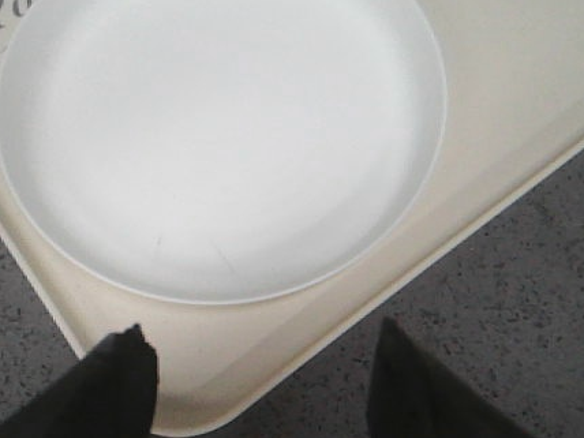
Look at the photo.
how far is the surface at (577, 6) from the surface at (306, 142) in real life
Use inches.
Answer:
6 inches.
For this image, determine the depth of the surface at (234, 304). Use inches.
Answer:
10 inches.
What's the distance from my viewpoint to the surface at (212, 37), in inches?
Answer:
12 inches.
Work out how far the surface at (577, 6) is from the camera's viewpoint. Use inches.
Answer:
12 inches.
Distance of the surface at (304, 4) from the lens, in inches?
Answer:
12 inches.
